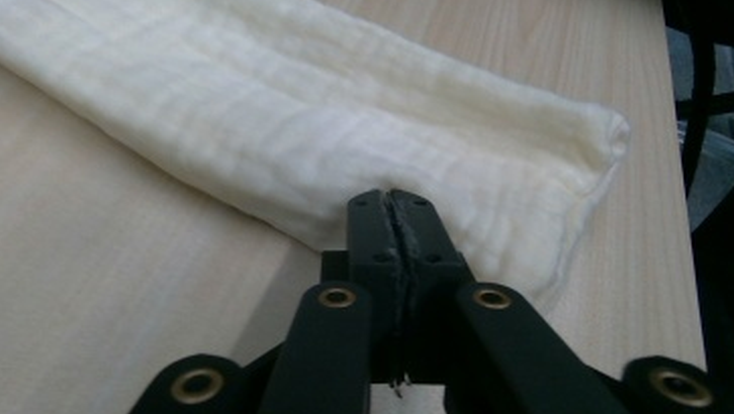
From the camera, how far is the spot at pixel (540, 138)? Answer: Close to 137 mm.
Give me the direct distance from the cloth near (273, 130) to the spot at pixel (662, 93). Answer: Roughly 171 mm.
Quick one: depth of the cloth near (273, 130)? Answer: It's 110 mm away.
